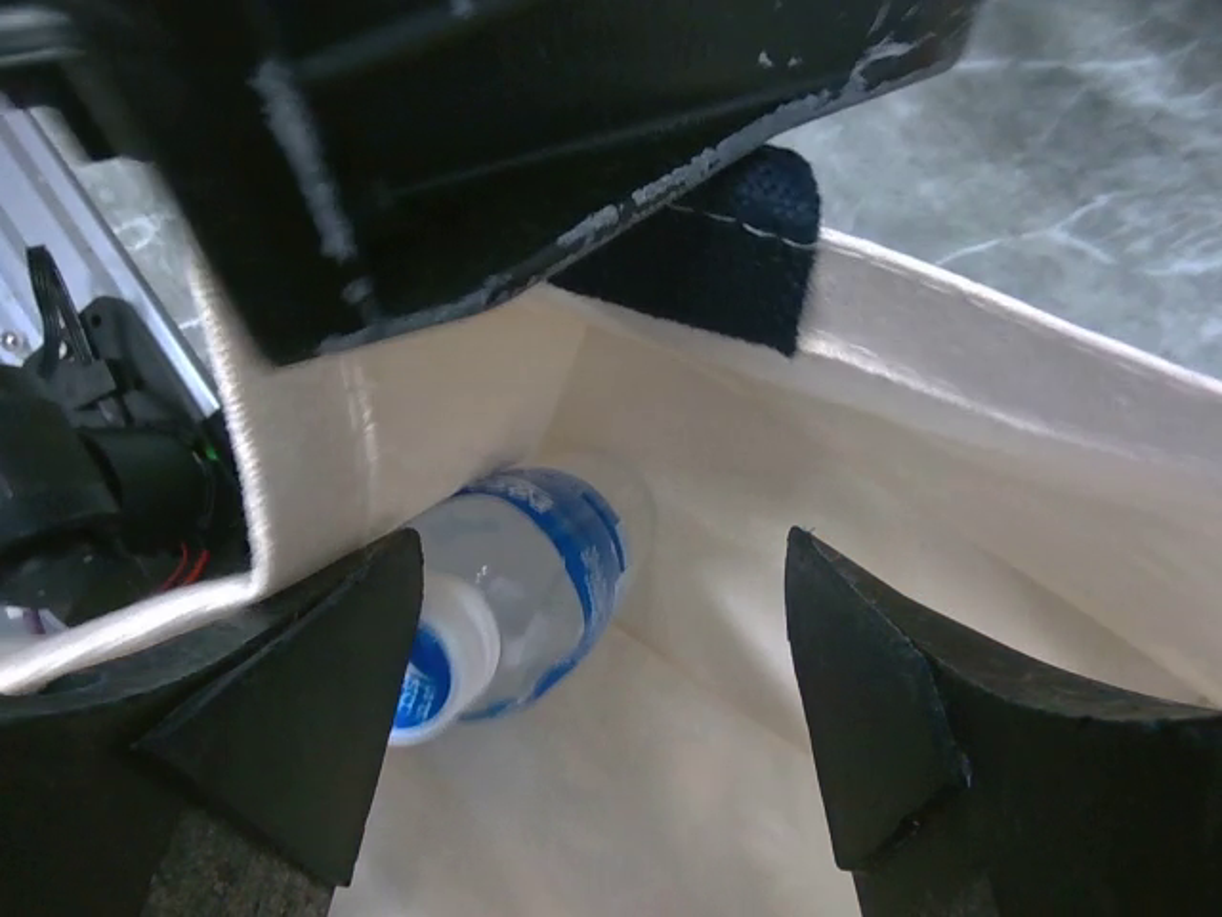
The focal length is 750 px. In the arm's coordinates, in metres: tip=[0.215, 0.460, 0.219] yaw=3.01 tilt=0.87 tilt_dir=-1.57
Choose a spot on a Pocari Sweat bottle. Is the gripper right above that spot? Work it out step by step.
Pocari Sweat bottle: pixel (537, 553)
Where the gripper would land: (689, 489)
Error right in the image ≈ -0.022 m
Error up in the image ≈ -0.007 m
Image right, in the arm's axes = (cos(yaw), sin(yaw)) = (cos(3.01), sin(3.01)) = (-0.991, 0.131)
Image up, in the arm's axes = (-sin(yaw), cos(yaw)) = (-0.131, -0.991)
Move = error right * image right + error up * image up = -0.022 * (-0.991, 0.131) + (-0.007) * (-0.131, -0.991) = (0.023, 0.004) m
Target = tip + move = (0.215, 0.460) + (0.023, 0.004) = (0.238, 0.464) m
Length of the move = sqrt(0.023^2 + 0.004^2) = 0.023 m
Lined up (within 0.02 m)? 0.023 >= 0.02, so no
